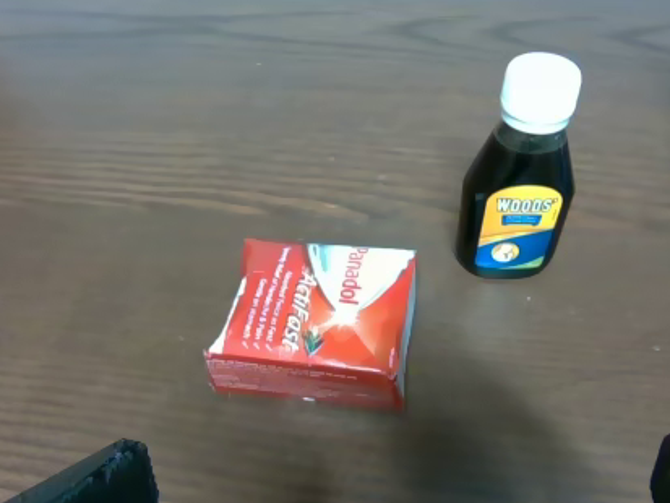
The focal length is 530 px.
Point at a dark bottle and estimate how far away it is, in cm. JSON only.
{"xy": [521, 172], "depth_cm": 23.0}
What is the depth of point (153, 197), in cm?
33.0
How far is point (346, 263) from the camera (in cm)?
24.4
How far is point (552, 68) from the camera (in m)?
0.21
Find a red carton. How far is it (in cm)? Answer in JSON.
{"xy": [313, 323], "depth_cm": 22.3}
